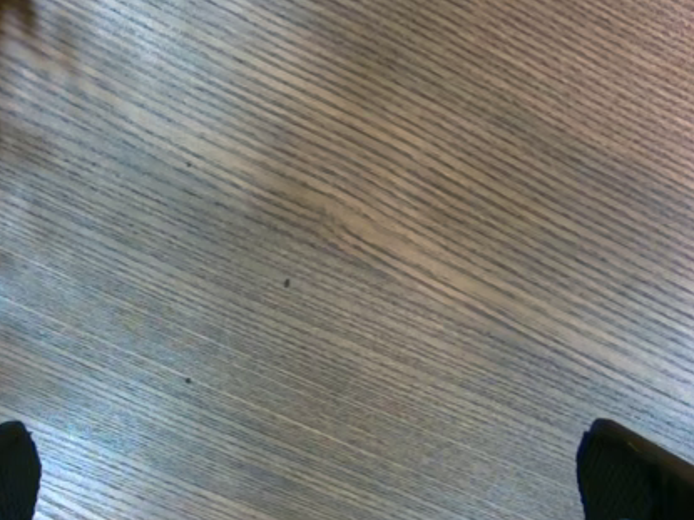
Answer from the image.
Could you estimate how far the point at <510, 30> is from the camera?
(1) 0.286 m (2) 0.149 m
(2) 0.149 m
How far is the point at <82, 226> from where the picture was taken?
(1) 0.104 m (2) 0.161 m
(2) 0.161 m
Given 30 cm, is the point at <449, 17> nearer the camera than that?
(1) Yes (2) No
(1) Yes
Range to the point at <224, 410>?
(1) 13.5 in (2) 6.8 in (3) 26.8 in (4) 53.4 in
(2) 6.8 in
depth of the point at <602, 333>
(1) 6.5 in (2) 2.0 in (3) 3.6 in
(1) 6.5 in
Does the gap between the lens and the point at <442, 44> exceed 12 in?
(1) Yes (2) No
(2) No
